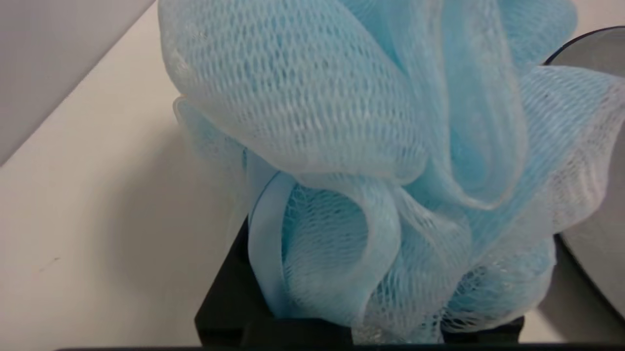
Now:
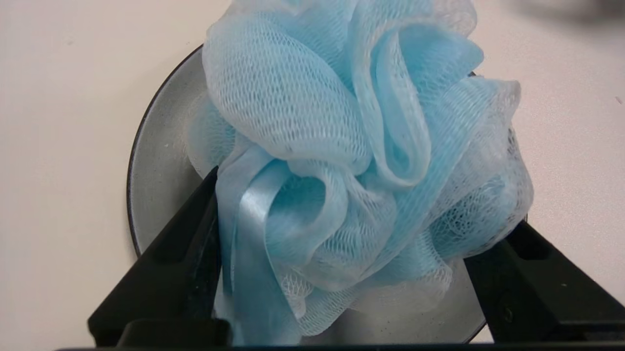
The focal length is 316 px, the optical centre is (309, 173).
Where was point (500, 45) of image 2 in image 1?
out of view
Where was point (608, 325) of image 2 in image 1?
on the gripper
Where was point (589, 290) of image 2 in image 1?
on the gripper
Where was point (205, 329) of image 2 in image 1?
on the gripper
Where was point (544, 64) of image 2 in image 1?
out of view
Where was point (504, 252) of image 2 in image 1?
on the gripper
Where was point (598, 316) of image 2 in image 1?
on the gripper
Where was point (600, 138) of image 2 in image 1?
out of view
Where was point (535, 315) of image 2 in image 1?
on the gripper
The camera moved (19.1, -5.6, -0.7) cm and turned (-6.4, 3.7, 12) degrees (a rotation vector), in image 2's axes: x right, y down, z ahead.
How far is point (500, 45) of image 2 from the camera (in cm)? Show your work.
In image 1: out of view, so can't triangulate
Depth ≈ 24.1 cm
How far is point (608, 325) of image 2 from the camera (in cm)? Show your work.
In image 1: it moves with the camera, so can't triangulate
Depth ≈ 6.2 cm
